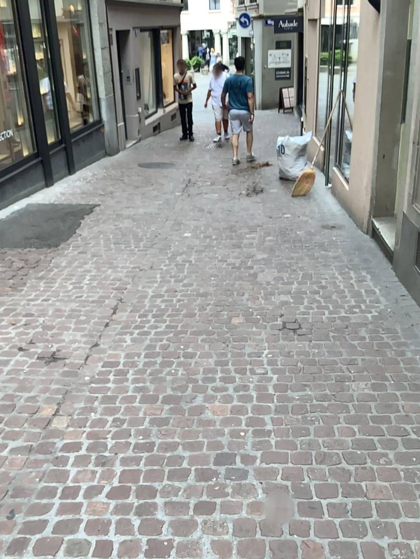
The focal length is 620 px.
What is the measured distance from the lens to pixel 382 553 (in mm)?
2076

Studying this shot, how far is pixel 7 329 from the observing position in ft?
13.5

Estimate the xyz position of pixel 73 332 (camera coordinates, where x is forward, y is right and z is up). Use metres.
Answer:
(4.05, -0.89, -0.35)

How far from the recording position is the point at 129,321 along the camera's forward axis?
423 centimetres

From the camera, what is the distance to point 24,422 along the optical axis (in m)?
3.00

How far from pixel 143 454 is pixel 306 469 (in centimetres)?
71

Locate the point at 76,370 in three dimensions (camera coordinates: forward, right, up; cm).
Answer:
(353, -76, -52)

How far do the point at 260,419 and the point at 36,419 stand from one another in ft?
3.59

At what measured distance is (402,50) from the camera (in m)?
4.47

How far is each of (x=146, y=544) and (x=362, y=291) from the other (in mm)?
2882

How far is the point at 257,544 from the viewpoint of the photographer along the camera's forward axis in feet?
7.06

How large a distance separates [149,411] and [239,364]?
2.22 ft

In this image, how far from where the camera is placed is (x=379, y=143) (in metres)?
4.97

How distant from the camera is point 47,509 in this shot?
238 centimetres

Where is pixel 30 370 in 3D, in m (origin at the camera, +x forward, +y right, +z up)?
(3.54, -1.03, -0.52)

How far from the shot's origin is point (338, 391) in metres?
3.18
